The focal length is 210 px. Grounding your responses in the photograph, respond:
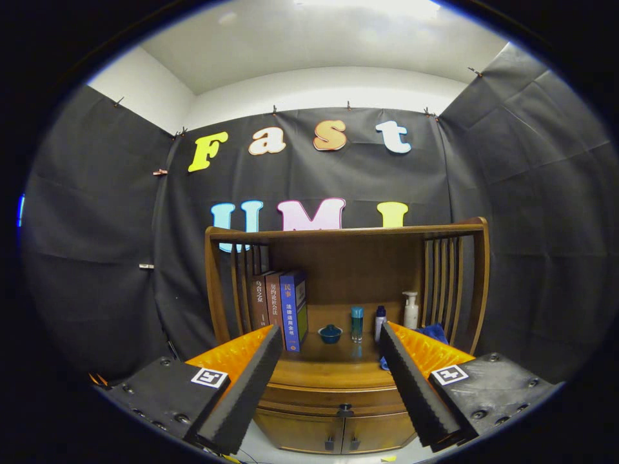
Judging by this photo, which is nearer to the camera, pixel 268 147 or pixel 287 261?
pixel 287 261

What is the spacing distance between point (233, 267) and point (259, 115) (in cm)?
122.9

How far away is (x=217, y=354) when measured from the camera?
0.088m

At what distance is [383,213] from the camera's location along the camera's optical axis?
0.987 metres

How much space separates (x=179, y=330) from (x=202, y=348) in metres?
0.198

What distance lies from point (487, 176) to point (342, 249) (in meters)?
0.924

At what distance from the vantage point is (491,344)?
1.911 feet

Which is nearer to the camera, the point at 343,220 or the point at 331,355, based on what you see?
the point at 331,355

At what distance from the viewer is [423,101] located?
1.093m

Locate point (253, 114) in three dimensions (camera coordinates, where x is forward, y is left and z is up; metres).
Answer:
(1.223, 0.410, 0.941)

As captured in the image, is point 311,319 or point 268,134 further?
point 268,134

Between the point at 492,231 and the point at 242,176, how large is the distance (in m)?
1.376

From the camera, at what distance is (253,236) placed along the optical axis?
382mm

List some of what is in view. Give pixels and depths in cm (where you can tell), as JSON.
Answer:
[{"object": "closed drawer", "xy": [338, 399]}, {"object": "small blue lidded bowl", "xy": [330, 333], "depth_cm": 55.6}, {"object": "small white bottle", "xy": [380, 322]}, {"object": "pump dispenser", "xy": [411, 310], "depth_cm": 54.2}, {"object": "railed countertop", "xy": [331, 361], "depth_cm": 44.7}, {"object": "blue cloth", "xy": [433, 331], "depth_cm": 41.8}]

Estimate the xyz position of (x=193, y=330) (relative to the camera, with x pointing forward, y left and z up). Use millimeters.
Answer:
(1054, 758, -701)

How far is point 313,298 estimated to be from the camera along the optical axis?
0.690 m

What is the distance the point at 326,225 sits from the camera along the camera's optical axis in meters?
1.010

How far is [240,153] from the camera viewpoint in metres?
1.148
